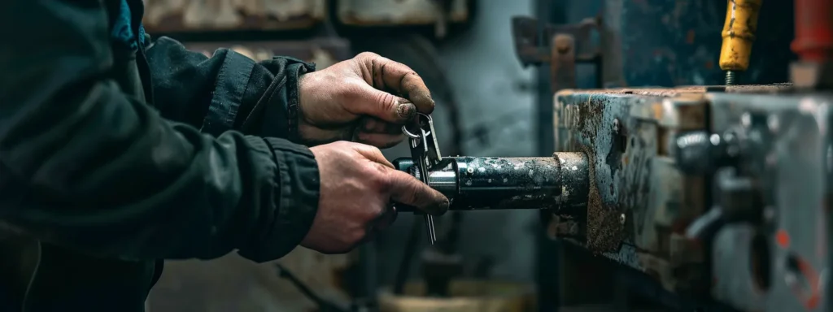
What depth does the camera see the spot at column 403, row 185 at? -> 112.7 centimeters
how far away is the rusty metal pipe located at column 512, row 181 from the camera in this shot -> 116.0 centimeters
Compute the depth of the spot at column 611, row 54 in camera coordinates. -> 163.0 centimeters
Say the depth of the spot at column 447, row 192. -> 116.0 centimeters
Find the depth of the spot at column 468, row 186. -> 116.0 centimeters
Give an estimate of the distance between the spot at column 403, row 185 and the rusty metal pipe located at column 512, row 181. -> 11.1 centimeters
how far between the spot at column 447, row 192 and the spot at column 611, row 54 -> 55.6 centimeters
